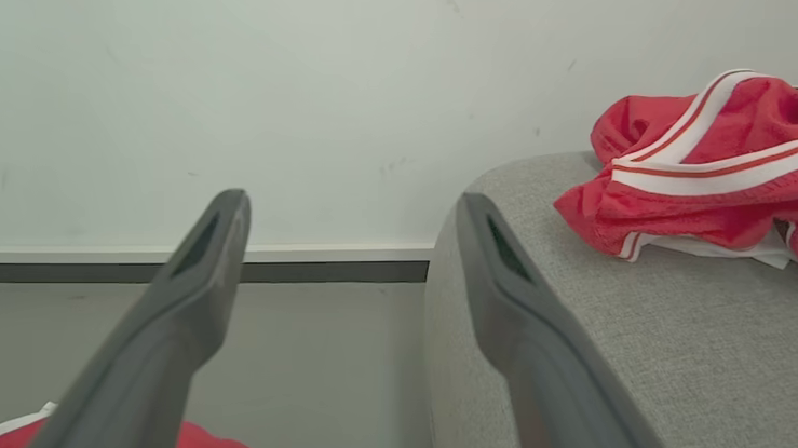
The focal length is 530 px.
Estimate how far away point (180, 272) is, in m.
0.087
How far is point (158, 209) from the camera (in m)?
0.788
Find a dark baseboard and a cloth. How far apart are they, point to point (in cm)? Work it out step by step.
Dark baseboard: at (300, 273), depth ≈ 83.7 cm
Cloth: at (756, 171), depth ≈ 26.1 cm
Difference across the image ≈ 33.5 cm
Depth difference = 83.7 - 26.1 = 57.6 cm
Straight-line distance = √(difference across the image² + depth difference²) = √(33.5² + 57.6²) = 66.6 cm
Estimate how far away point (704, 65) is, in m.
0.665
